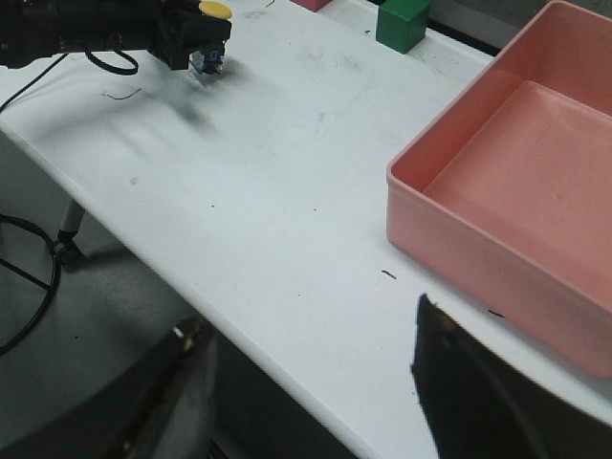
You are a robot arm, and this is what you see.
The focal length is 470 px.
(1) Need to know how much deeper the point at column 80, row 56 is than the point at column 133, row 444.
Solution: 56.0 centimetres
(2) Give the depth of the point at column 571, row 358 relative to the camera.
Solution: 38.1 centimetres
(3) How far from the camera would you say the point at column 110, row 198 is?
Solution: 49.7 centimetres
(4) In the actual world, the point at column 42, row 107 is how far from the point at column 133, row 444?
Solution: 60.6 centimetres
(5) Along the viewing direction, how far away is the point at column 484, row 50?
Solution: 61.8 centimetres
(6) Determine whether the point at column 523, row 56 is located at a distance greater than 120 centimetres from the camera.
Solution: nope
